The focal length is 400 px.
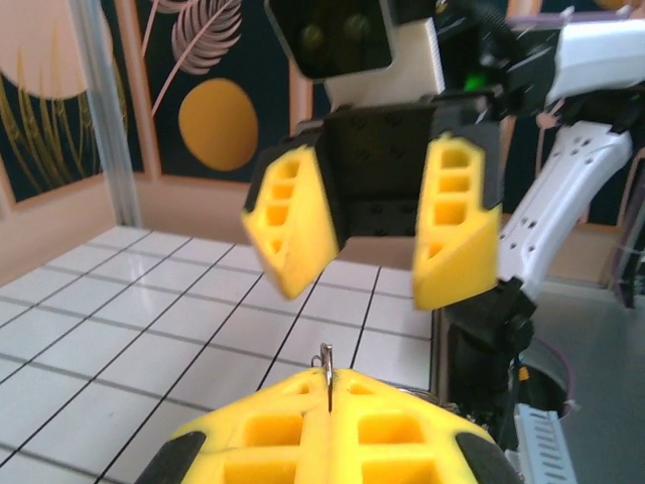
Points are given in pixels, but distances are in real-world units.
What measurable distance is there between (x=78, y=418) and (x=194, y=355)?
14.3cm

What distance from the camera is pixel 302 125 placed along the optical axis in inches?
7.78

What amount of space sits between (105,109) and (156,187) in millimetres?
188

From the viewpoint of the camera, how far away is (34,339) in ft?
1.79

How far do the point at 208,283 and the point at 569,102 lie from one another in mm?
576

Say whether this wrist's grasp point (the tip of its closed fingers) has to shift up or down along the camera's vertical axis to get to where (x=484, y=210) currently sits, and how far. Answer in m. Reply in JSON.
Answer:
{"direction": "up", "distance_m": 0.045}

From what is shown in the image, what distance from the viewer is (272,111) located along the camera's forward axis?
761mm

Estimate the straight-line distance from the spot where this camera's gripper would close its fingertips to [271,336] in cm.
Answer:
48.8

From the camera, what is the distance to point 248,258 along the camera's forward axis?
77.0cm

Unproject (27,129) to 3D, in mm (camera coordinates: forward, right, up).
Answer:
(701, -521, 204)

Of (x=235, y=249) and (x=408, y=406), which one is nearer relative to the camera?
(x=408, y=406)

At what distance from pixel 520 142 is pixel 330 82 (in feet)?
1.93

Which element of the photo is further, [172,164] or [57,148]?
[172,164]

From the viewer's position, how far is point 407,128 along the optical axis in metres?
0.17

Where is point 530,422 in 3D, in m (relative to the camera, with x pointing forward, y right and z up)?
(0.441, 0.235, -0.200)

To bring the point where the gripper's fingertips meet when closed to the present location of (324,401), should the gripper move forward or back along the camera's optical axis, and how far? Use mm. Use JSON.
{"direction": "back", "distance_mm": 20}

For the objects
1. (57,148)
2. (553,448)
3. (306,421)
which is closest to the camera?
(306,421)

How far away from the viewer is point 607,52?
33.3 cm

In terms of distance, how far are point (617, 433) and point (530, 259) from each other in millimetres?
224

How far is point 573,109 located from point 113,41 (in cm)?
81.7

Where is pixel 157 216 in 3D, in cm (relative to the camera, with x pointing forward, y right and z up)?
(93.7, -38.4, 6.6)

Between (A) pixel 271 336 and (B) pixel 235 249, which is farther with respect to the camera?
(B) pixel 235 249

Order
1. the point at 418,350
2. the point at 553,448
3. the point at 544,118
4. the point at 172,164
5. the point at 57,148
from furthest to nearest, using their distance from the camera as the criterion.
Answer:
the point at 172,164 → the point at 57,148 → the point at 544,118 → the point at 418,350 → the point at 553,448

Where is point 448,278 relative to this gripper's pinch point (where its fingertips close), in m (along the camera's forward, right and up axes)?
(0.033, 0.039, 0.023)

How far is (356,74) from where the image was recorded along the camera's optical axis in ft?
0.54

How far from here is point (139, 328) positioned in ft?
1.88

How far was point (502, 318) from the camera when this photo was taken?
0.40 metres
